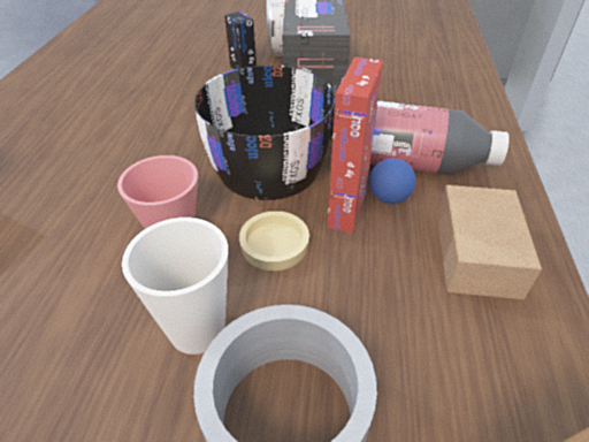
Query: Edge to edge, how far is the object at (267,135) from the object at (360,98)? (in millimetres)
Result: 17 mm
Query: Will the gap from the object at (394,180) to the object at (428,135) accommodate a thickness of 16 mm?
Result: no
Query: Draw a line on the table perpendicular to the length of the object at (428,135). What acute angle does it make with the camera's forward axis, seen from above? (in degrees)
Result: 13 deg
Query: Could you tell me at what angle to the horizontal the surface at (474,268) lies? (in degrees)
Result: 89 deg
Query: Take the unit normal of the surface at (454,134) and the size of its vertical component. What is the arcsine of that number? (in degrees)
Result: 49 deg
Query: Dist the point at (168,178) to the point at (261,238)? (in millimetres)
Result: 93 mm
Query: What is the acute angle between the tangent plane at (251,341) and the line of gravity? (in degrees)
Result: 0 deg
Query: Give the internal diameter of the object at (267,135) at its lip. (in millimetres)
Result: 119 mm
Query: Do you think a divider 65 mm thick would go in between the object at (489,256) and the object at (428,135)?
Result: no
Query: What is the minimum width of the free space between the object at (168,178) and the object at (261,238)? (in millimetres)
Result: 41 mm
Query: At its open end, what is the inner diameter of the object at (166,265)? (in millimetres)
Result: 53 mm
